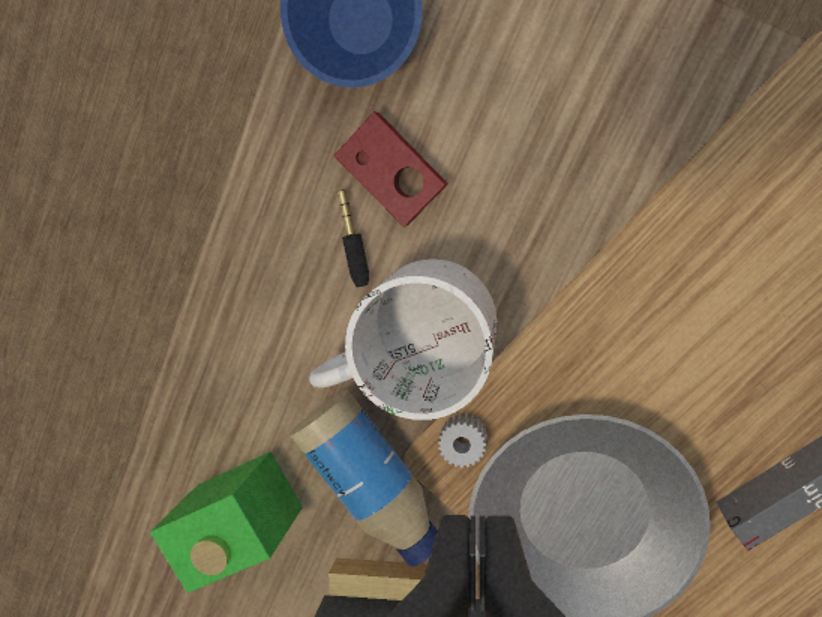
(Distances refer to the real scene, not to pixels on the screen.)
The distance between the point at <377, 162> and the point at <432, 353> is 5.1 in.
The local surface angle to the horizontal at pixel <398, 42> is 54°.
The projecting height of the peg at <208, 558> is 0.3 in.
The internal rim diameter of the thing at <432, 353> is 3.1 in.
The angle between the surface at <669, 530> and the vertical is 57°.
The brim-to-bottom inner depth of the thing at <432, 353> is 2.7 in.
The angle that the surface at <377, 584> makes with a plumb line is 88°.
